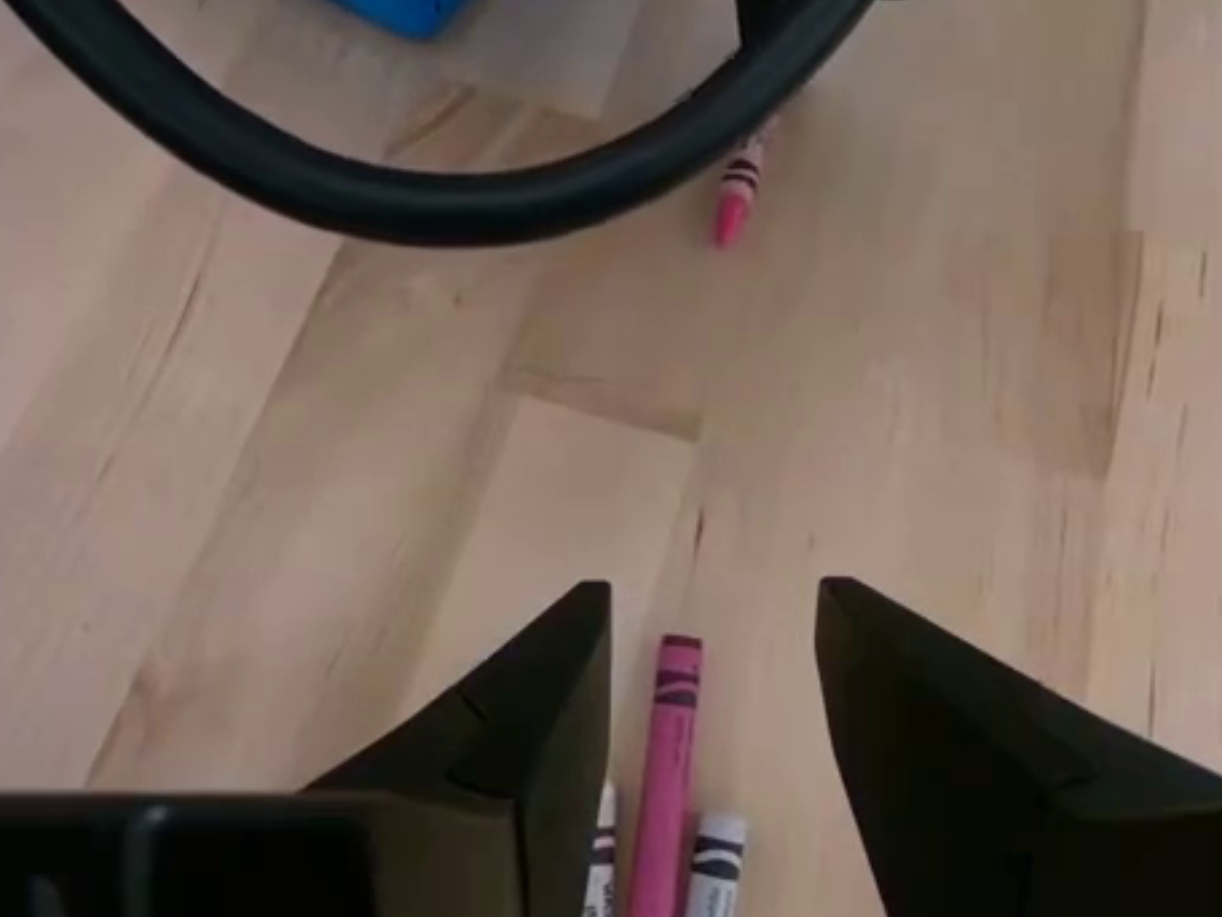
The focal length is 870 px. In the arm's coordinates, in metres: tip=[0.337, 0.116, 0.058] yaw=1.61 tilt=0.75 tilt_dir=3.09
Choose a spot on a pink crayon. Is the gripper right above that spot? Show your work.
Pink crayon: pixel (673, 762)
Going straight down, the gripper lands at: (671, 679)
Error right in the image ~ 0.000 m
Error up in the image ~ -0.015 m
Image right, in the arm's axes = (cos(yaw), sin(yaw)) = (cos(1.61), sin(1.61)) = (-0.039, 0.999)
Image up, in the arm's axes = (-sin(yaw), cos(yaw)) = (-0.999, -0.039)
Move = error right * image right + error up * image up = 0.000 * (-0.039, 0.999) + (-0.015) * (-0.999, -0.039) = (0.015, 0.001) m
Goal = tip + move = (0.337, 0.116) + (0.015, 0.001) = (0.352, 0.117) m
Length of the move = sqrt(0.015**2 + 0.001**2) = 0.015 m
Lined up (within 0.02 m)? 0.015 < 0.02, so yes
